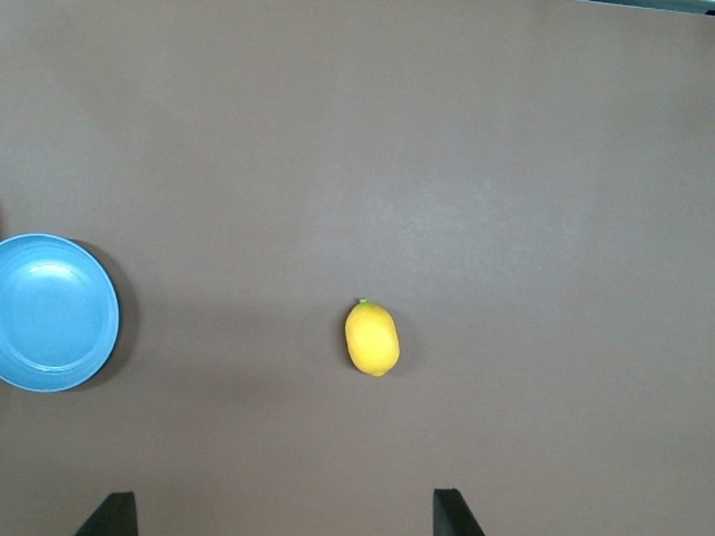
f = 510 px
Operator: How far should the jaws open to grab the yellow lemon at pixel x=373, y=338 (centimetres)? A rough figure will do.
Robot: My estimate is 6 centimetres.
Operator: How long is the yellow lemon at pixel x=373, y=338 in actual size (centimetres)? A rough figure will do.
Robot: Best guess, 9 centimetres.
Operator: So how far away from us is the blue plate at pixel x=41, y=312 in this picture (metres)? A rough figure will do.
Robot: 0.63 metres from the camera.
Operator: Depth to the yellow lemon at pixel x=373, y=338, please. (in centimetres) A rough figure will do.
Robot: Looks like 56 centimetres.
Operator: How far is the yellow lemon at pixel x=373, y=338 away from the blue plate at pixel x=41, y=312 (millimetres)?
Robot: About 418 millimetres, straight-line.
